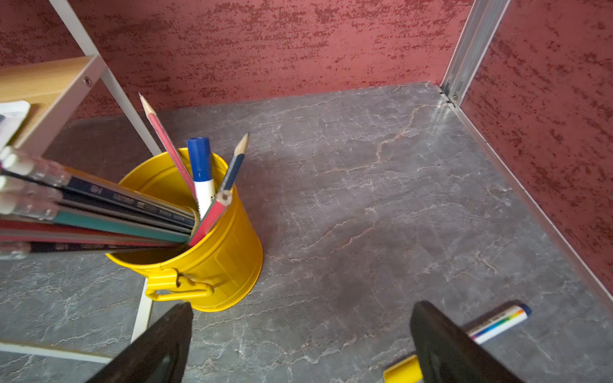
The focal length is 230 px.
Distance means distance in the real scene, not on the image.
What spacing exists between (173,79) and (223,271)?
38.6 cm

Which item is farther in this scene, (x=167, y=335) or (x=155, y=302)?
(x=155, y=302)

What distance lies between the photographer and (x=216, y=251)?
160mm

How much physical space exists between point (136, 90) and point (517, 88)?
2.073 ft

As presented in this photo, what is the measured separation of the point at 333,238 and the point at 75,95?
256 millimetres

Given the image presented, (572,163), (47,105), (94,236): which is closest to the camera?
(94,236)

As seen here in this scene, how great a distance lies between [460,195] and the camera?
0.291m

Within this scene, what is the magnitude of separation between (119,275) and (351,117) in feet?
1.210

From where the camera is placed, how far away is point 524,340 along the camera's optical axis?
8.11 inches

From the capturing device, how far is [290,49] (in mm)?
394

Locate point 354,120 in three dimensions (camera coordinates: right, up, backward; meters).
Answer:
(0.077, 0.109, -0.382)

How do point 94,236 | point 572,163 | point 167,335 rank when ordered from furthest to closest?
point 572,163 → point 94,236 → point 167,335

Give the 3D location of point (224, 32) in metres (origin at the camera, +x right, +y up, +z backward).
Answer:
(-0.134, 0.241, -0.364)

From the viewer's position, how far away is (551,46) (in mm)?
295

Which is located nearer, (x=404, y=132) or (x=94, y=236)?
(x=94, y=236)

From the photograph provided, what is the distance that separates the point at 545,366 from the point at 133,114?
1.419ft

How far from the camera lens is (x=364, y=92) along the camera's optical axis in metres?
0.425

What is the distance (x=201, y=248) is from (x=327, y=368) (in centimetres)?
14.3

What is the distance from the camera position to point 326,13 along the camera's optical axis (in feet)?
1.186

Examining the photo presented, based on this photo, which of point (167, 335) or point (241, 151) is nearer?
point (167, 335)

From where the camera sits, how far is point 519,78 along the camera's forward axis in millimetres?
342

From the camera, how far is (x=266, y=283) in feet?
0.786

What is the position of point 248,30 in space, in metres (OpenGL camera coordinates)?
(-0.093, 0.243, -0.366)
